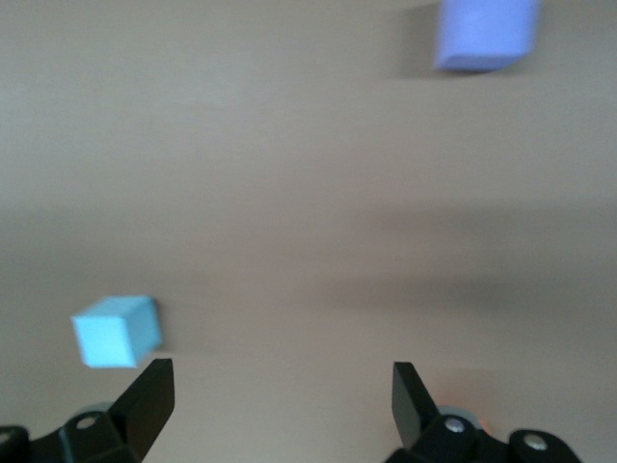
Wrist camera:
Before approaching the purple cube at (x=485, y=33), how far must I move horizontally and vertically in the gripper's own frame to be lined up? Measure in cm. The gripper should go 15.2 cm to the right and 20.3 cm up.
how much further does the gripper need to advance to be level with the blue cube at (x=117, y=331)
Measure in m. I'd say 0.239 m.
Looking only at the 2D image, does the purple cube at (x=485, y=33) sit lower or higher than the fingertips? The purple cube at (x=485, y=33) is higher in the 2D image.
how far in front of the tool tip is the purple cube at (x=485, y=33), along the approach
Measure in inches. Still 6.1 in.
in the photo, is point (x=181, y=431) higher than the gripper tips No.
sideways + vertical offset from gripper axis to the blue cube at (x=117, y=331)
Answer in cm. Aligning the claw with the blue cube at (x=117, y=331) in the end effector's frame takes 20.0 cm to the left and 7.6 cm down.
